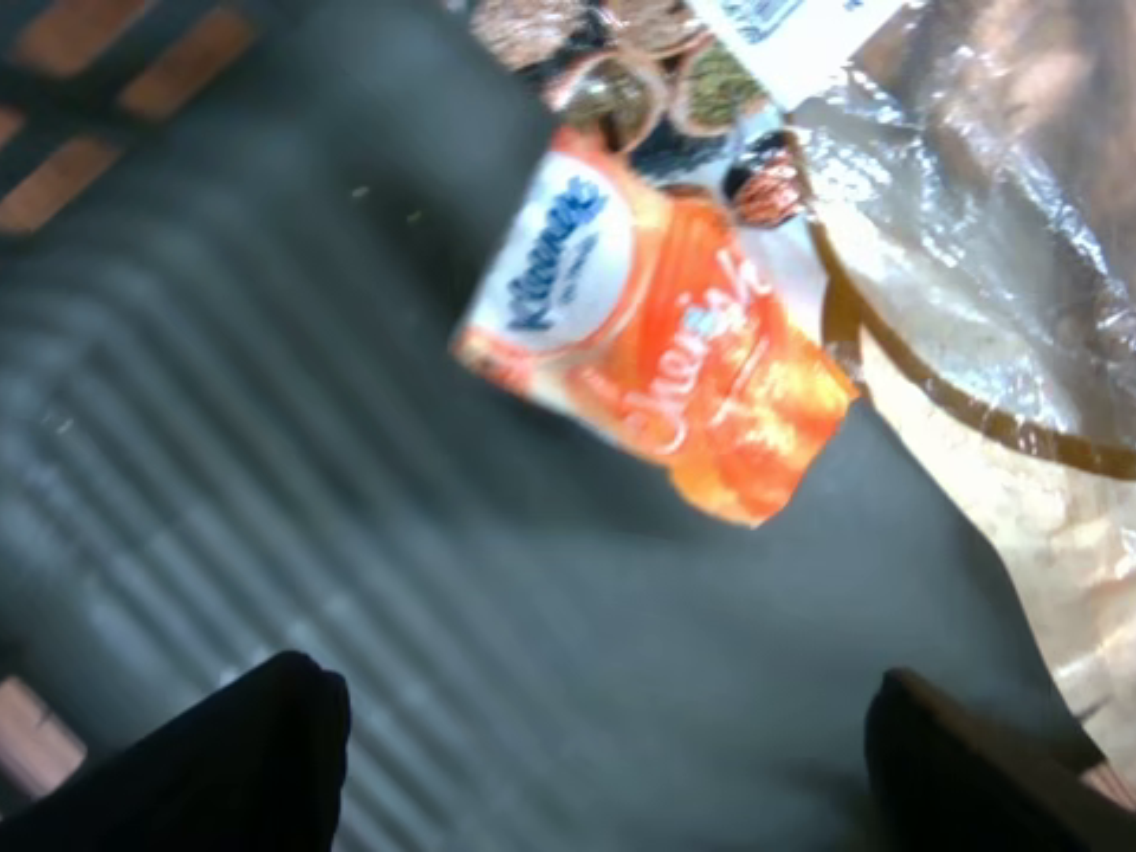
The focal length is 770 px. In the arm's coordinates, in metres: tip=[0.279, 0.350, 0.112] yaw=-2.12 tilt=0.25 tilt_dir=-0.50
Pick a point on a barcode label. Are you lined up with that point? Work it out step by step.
Barcode label: pixel (791, 36)
Where the gripper would land: (603, 494)
Gap right in the image ~ 0.030 m
Gap up in the image ~ 0.089 m
Image right, in the arm's axes = (cos(yaw), sin(yaw)) = (cos(-2.12), sin(-2.12)) = (-0.522, -0.853)
Image up, in the arm's axes = (-sin(yaw), cos(yaw)) = (0.853, -0.522)
Move = gap right * image right + gap up * image up = 0.030 * (-0.522, -0.853) + 0.089 * (0.853, -0.522) = (0.060, -0.072) m
Target = tip + move = (0.279, 0.350) + (0.060, -0.072) = (0.339, 0.278) m
Distance to move = sqrt(0.060**2 + (-0.072)**2) = 0.094 m
Lined up (within 0.02 m)? 0.094 >= 0.02, so no
